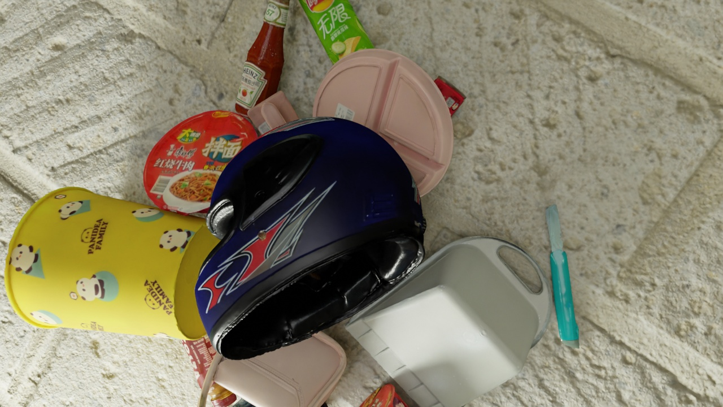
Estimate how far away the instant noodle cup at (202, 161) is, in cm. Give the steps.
Edges: (226, 111), (160, 209)
Physical span across the line of sight ~ 18.8 cm
Span in the image = sqrt((226 - 160)**2 + (209 - 111)**2) = 118 px
Focal length ~ 520 px
Depth = focal length * physical span / span in the image = 520 * 18.8 / 118 = 82.8 cm
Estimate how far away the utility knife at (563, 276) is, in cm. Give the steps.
Edges: (549, 206), (571, 347)
Physical span across the line of sight ~ 20.9 cm
Span in the image = sqrt((571 - 549)**2 + (347 - 206)**2) = 143 px
Depth = focal length * physical span / span in the image = 520 * 20.9 / 143 = 76.0 cm
